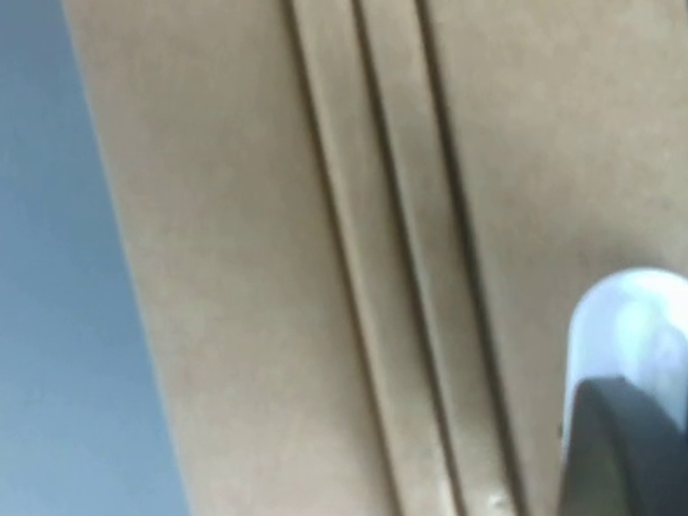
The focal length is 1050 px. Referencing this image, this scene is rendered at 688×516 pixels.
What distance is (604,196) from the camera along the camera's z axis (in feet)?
0.407

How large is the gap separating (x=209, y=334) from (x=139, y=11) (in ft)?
0.134

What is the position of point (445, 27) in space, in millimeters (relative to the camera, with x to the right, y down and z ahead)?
(11, -26, 122)

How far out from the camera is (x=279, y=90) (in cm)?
12.5

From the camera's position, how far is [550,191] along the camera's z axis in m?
0.125

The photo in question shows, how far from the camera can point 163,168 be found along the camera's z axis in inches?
5.07

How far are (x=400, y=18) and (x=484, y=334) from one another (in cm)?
3.9

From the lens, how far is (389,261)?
12.8cm

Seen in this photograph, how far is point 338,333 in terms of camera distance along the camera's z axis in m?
0.131

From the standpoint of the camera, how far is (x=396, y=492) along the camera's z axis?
0.443 ft

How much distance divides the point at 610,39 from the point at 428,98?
2.1 cm

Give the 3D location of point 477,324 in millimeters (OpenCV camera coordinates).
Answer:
(16, 8, 129)

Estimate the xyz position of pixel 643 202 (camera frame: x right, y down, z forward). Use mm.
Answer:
(34, -6, 124)

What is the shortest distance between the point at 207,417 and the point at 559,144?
0.055 metres

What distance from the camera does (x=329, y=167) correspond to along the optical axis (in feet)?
0.415

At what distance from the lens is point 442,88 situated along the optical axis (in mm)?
123

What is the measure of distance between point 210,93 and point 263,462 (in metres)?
0.048

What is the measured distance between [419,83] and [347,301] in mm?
28
